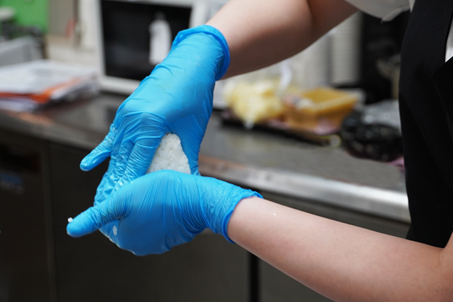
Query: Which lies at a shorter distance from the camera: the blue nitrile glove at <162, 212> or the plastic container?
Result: The blue nitrile glove is in front.
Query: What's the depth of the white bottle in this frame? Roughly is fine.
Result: Roughly 1.61m from the viewpoint.
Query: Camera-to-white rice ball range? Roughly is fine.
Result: I'd say 0.81m.
